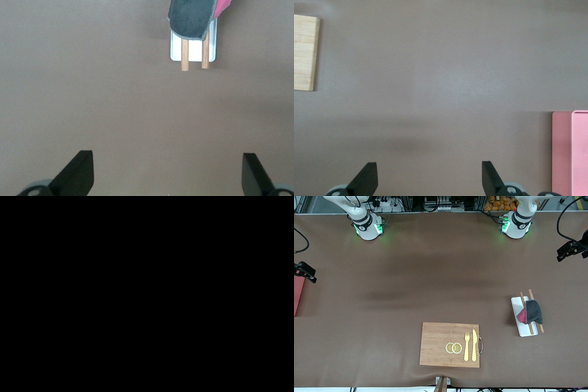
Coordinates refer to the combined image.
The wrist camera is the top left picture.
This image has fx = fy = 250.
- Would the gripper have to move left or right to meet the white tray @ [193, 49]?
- right
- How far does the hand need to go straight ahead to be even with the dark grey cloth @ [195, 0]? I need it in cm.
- around 30.3cm
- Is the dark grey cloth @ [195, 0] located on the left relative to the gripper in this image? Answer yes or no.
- no
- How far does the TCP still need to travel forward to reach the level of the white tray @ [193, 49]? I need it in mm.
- around 426mm
